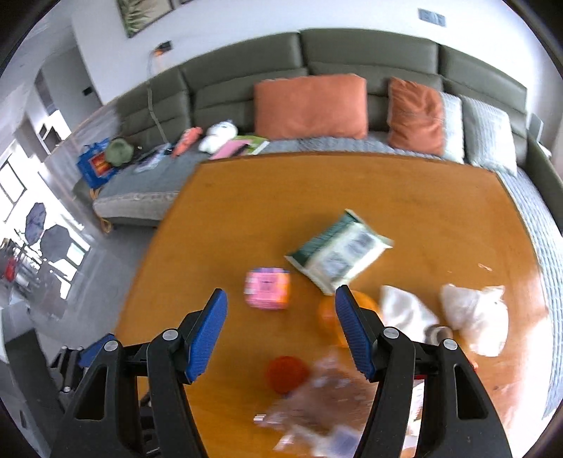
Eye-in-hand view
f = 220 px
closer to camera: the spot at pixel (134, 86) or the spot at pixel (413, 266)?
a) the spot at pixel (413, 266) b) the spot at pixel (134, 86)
a
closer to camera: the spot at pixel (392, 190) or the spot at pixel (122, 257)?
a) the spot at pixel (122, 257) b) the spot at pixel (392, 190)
b
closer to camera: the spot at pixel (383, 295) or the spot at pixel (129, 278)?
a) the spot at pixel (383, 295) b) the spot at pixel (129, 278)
a
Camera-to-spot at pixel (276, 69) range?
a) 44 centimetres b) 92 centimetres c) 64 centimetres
b
